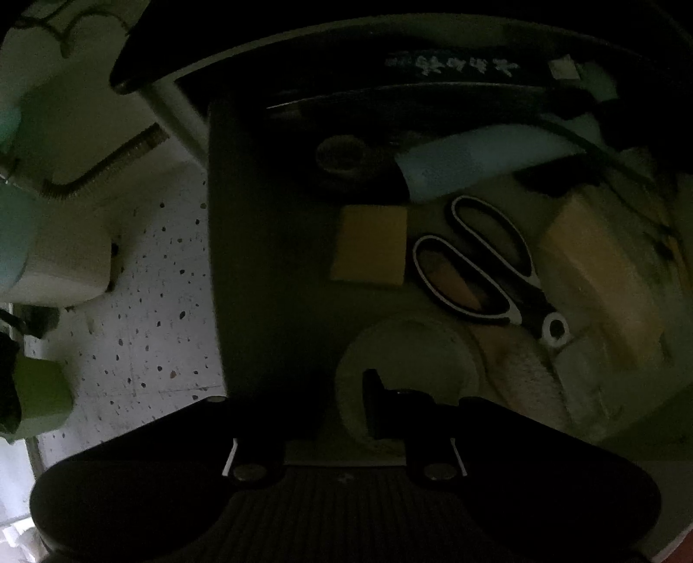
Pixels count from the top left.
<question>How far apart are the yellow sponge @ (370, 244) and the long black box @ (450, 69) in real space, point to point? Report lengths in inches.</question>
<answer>5.1 inches</answer>
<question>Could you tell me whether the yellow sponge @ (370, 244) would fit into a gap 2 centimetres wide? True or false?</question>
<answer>false</answer>
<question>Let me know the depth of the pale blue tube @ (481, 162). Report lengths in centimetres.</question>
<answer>18.4 centimetres</answer>
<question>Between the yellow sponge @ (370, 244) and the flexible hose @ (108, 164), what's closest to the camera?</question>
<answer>the yellow sponge</answer>
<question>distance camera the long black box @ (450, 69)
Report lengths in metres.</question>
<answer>0.160 metres</answer>
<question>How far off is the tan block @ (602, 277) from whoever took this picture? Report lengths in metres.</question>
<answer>0.171 metres</answer>
